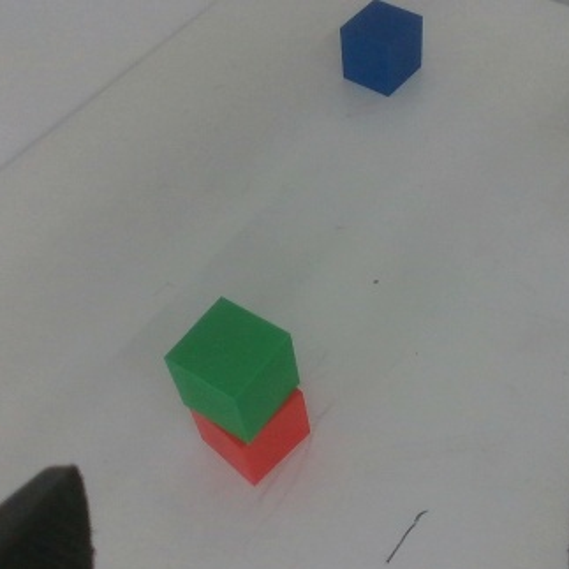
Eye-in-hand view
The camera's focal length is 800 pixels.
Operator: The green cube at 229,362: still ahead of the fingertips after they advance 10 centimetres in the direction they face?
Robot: Yes.
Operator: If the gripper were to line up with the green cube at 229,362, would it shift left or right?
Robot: Left.
